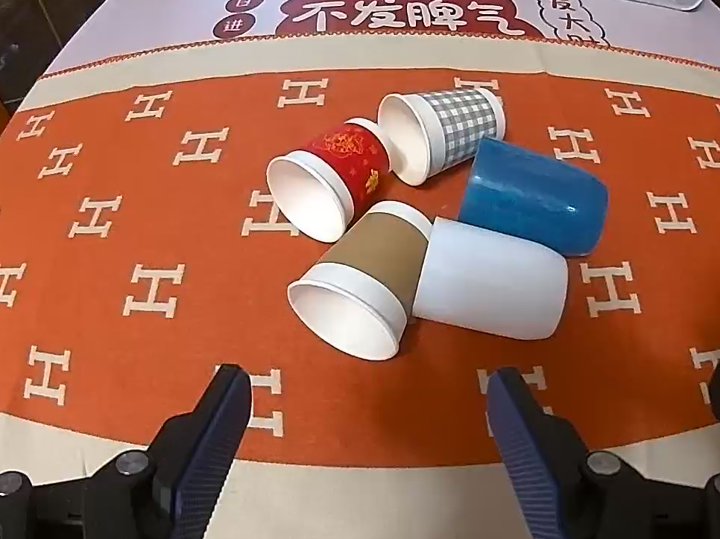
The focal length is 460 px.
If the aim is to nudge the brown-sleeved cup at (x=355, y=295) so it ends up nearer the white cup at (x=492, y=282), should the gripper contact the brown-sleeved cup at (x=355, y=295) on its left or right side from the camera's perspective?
Left
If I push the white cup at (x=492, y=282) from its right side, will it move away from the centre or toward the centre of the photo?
Toward the centre
